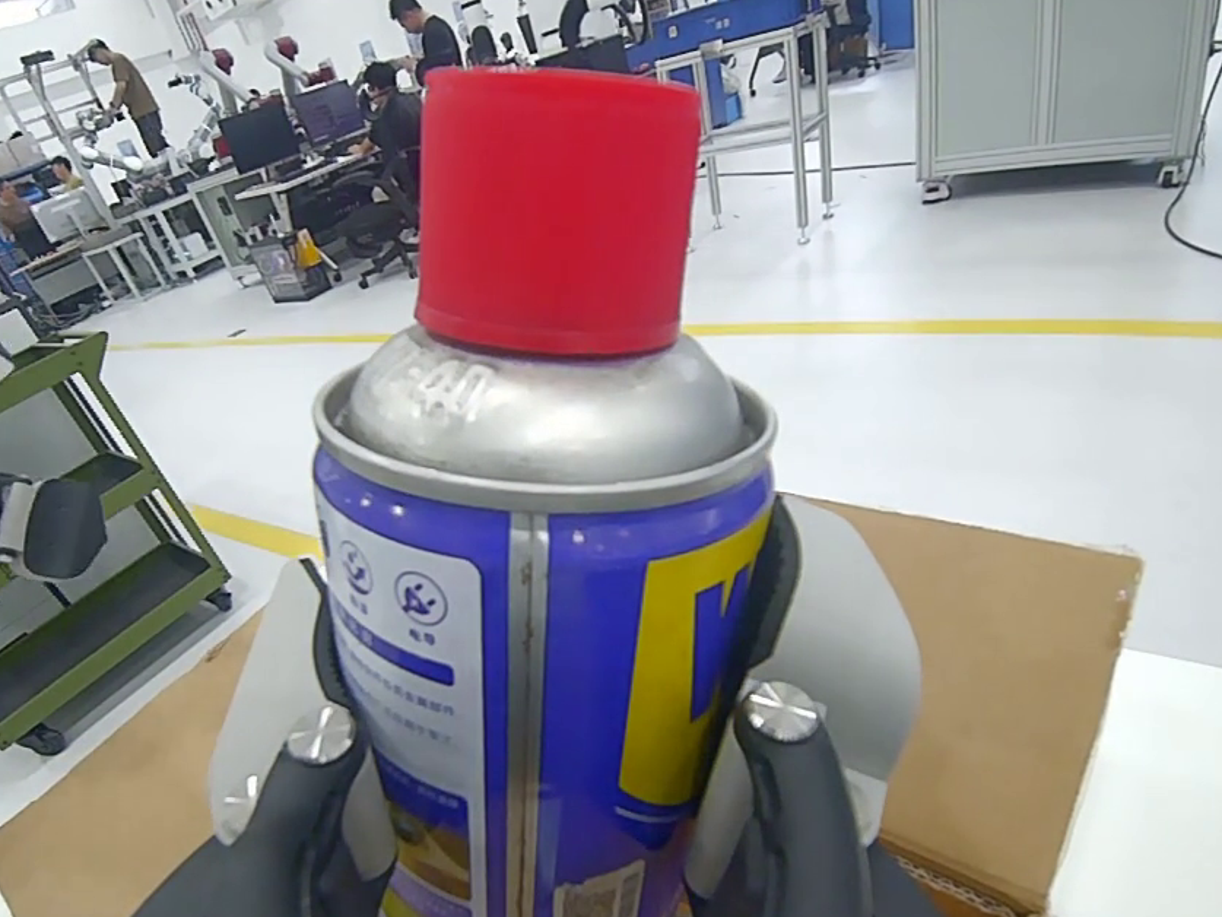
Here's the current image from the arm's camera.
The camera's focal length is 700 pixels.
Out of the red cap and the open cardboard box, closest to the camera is the red cap.
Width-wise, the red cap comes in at 3 centimeters.
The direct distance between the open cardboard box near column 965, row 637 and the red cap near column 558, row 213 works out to 23 centimeters.
